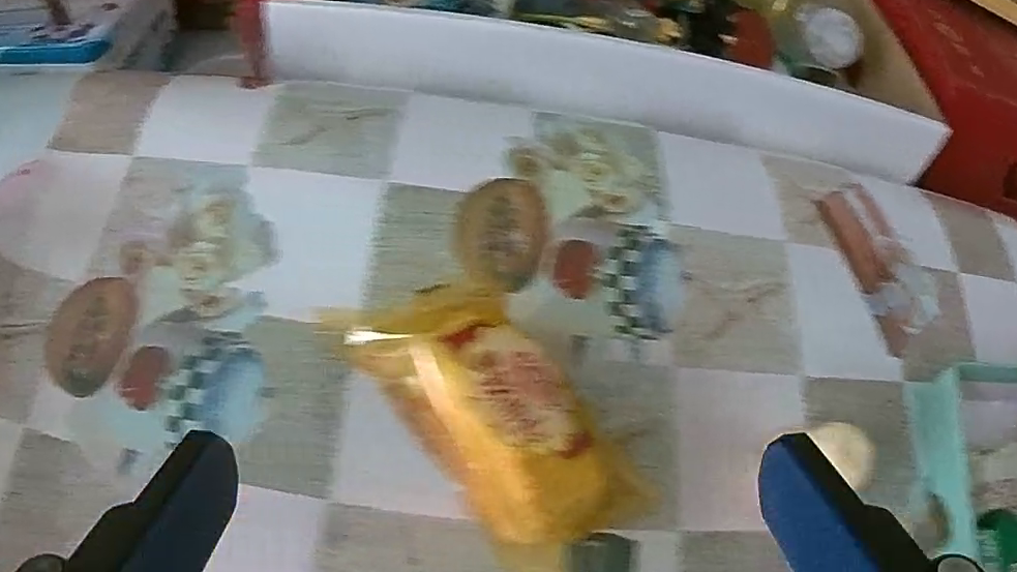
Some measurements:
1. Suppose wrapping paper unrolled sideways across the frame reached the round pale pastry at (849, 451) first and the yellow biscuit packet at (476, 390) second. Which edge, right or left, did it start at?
right
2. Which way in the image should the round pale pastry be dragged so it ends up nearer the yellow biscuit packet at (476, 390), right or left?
left
